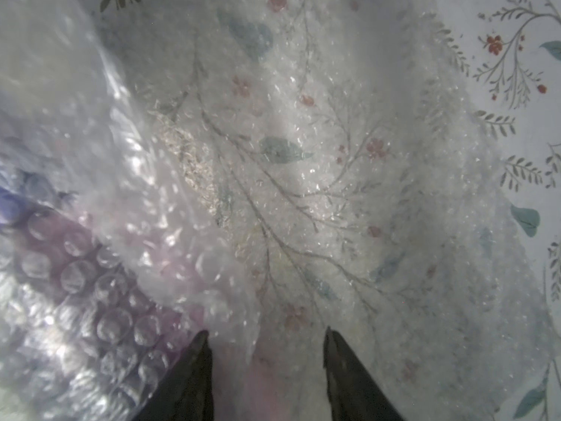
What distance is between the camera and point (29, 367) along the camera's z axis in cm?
9.8

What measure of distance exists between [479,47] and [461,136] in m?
0.06

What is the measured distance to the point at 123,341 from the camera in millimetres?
104

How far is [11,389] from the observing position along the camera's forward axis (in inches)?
3.92

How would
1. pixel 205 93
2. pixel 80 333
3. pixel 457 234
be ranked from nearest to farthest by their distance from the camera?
pixel 80 333 → pixel 205 93 → pixel 457 234

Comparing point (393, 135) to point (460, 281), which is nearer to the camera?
point (393, 135)

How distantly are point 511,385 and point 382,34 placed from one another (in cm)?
25.8

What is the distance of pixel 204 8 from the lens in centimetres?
12.8

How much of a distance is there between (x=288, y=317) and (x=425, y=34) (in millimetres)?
190

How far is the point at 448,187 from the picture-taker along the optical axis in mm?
177

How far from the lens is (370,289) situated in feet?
0.54

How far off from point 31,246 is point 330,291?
14.5 centimetres

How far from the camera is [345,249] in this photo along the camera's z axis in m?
0.16

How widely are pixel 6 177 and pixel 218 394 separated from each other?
0.12 metres

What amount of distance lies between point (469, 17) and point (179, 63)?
0.20 m

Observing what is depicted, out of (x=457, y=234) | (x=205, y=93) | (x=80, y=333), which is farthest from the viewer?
(x=457, y=234)

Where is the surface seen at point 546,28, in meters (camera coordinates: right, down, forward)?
(0.198, -0.126, 0.191)

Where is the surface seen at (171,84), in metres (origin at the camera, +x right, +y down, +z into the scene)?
(-0.056, -0.061, 0.126)

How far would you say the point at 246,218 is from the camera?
140 mm

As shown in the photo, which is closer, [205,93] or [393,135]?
[205,93]

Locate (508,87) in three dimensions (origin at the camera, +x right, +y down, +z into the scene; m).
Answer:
(0.165, -0.083, 0.186)

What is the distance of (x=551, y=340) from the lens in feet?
0.69
